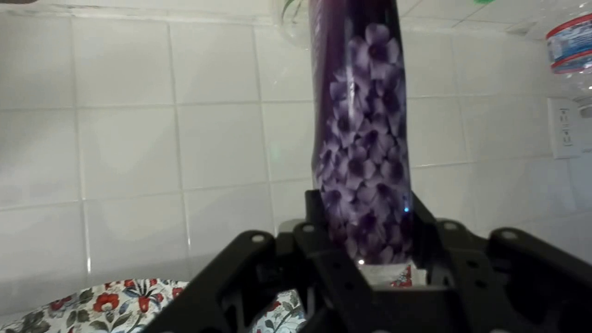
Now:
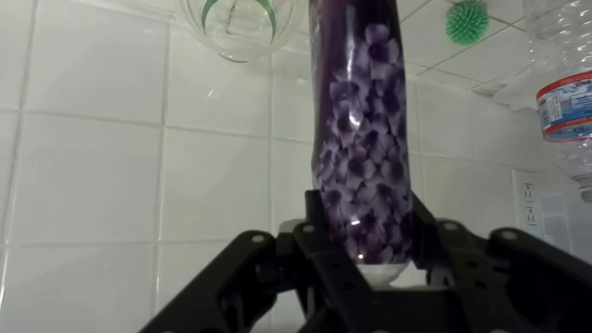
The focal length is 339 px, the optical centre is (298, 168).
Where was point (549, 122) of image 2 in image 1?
[554, 59]
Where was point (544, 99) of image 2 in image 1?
[550, 41]
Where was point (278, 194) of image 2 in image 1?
hidden
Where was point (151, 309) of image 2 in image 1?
[271, 224]
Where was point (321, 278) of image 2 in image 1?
on the gripper
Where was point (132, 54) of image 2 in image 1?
[232, 52]
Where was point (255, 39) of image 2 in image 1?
hidden
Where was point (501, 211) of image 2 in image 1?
[537, 136]
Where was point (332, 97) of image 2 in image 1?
moved
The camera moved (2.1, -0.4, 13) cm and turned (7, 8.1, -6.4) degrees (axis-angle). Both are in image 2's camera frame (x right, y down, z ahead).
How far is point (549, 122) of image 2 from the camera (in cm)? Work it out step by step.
Match in image 1: (554, 59)
Lens distortion: small
Corrected for the turn = (554, 59) rotated by (-7, -8.1, 6.4) degrees = (487, 134)
Shift in x = 487 - 549 = -62 px
Pixels from centre = 487 - 298 = 189 px
Depth = (focal length * move right - pixels from centre * move ahead) / shift = (339 * 2.1 - 189 * 13) / (-62) = (711.9 - 2457) / (-62) = -1745.1 / (-62) = 28.1 cm
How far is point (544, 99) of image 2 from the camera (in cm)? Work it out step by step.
Match in image 1: (550, 41)
Lens distortion: small
Corrected for the turn = (550, 41) rotated by (-7, -8.1, 6.4) degrees = (485, 118)
Shift in x = 485 - 544 = -59 px
Pixels from centre = 485 - 298 = 187 px
Depth = (focal length * move right - pixels from centre * move ahead) / shift = (339 * 2.1 - 187 * 13) / (-59) = (711.9 - 2431) / (-59) = -1719.1 / (-59) = 29.1 cm
